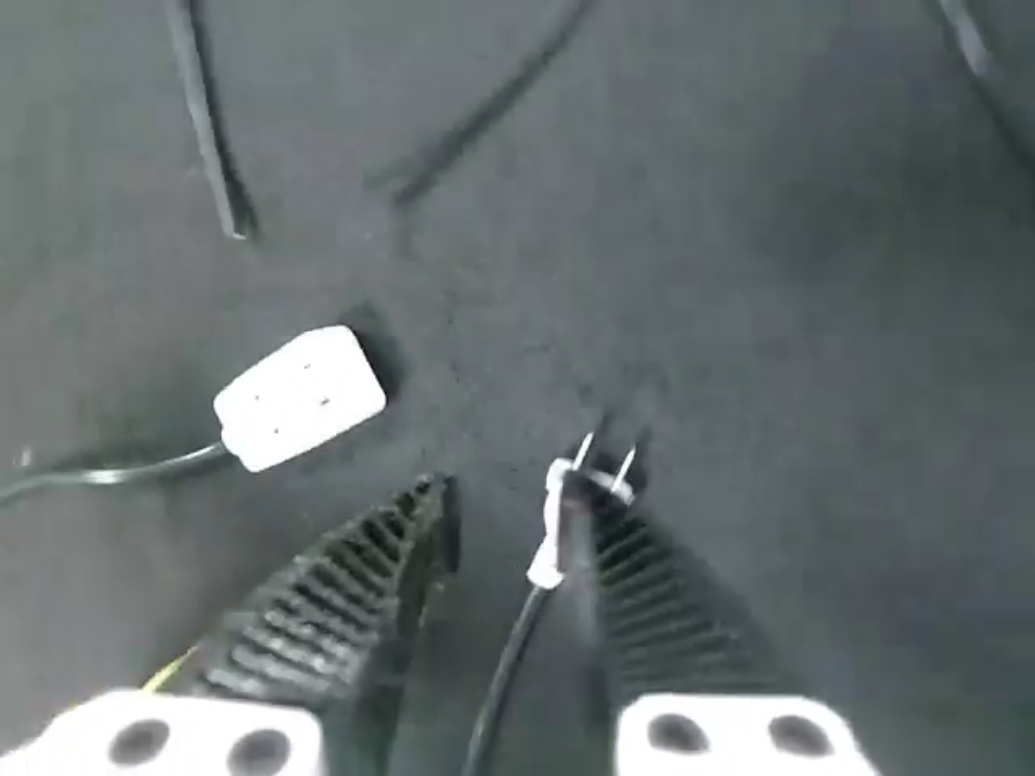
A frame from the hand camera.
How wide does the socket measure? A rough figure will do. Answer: 34 mm
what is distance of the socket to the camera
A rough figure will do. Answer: 233 mm
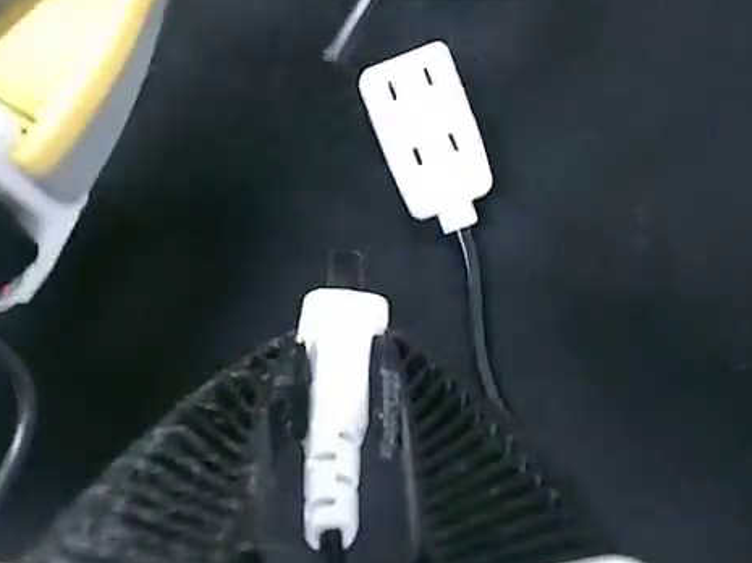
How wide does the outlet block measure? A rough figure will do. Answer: 29 mm
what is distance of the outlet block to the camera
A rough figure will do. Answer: 223 mm
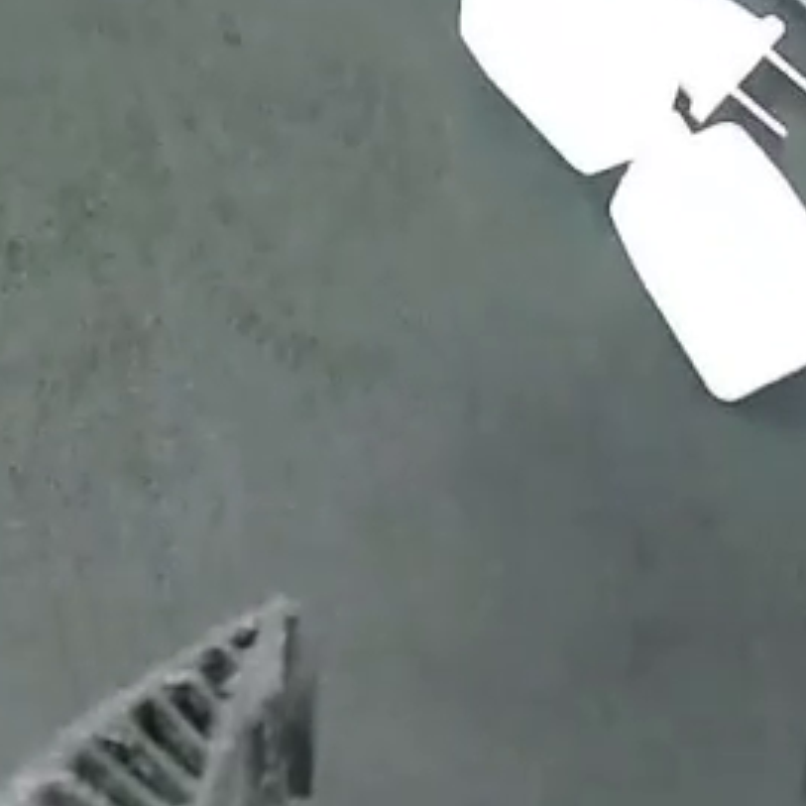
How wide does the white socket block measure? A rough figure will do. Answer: 36 mm
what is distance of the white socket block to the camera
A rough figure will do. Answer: 269 mm
